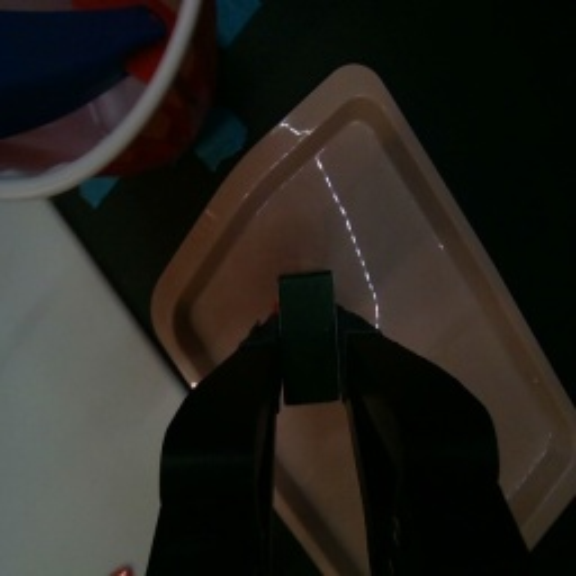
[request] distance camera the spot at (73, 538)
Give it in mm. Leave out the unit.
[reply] 195
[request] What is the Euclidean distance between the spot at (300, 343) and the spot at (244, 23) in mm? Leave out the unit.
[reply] 132
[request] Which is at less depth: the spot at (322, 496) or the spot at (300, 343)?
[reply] spot at (300, 343)
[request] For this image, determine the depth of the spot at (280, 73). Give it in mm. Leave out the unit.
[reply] 180
